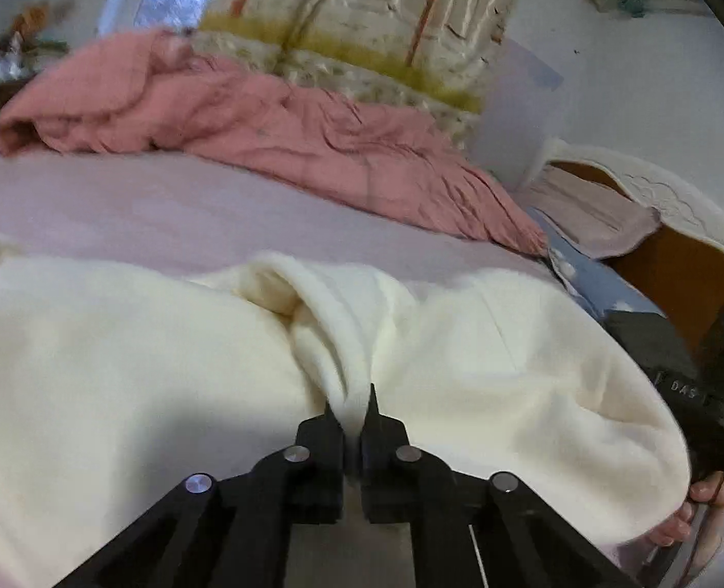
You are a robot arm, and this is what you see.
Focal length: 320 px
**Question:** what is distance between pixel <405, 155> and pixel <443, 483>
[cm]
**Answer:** 68 centimeters.

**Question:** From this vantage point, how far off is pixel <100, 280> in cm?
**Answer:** 13 centimeters.

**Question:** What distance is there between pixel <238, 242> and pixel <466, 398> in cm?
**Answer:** 27 centimeters.

